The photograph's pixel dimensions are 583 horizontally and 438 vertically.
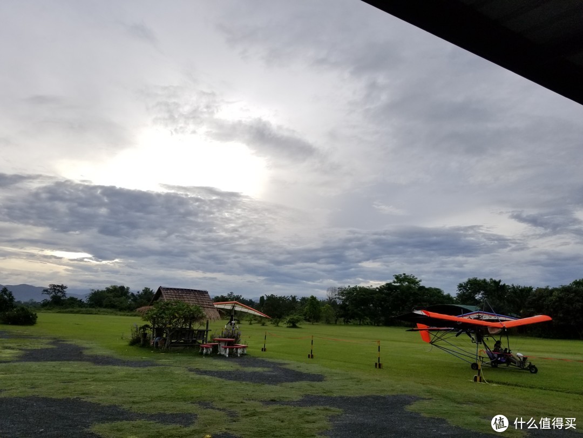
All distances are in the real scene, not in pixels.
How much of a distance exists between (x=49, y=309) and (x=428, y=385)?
6592 centimetres

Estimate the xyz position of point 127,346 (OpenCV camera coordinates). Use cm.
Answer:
(-711, 550, 1788)

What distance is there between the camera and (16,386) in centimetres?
838

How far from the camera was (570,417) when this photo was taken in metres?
7.64

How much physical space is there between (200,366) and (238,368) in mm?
1223

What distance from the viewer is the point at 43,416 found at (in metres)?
6.25

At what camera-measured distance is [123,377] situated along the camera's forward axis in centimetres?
1002

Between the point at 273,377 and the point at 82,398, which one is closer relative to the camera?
the point at 82,398

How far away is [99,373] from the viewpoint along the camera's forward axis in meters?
10.4

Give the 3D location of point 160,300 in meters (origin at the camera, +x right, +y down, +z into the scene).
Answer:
(-5.80, 3.60, 18.30)

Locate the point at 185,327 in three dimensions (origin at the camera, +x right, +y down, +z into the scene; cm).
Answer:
(-464, 473, 1806)

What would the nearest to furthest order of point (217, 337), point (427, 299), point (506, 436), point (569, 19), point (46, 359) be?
point (569, 19) → point (506, 436) → point (46, 359) → point (217, 337) → point (427, 299)

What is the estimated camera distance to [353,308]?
61.5 m

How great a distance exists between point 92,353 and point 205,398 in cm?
858

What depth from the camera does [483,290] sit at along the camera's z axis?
67.4 meters

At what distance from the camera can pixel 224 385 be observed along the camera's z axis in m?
9.51

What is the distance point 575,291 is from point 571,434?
3940 cm

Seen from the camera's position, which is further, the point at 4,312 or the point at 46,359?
the point at 4,312

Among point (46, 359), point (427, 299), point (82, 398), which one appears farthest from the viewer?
point (427, 299)

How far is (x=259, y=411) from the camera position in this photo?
715cm

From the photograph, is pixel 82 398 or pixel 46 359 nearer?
pixel 82 398

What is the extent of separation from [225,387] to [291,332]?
85.0ft

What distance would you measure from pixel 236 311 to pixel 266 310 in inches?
1517
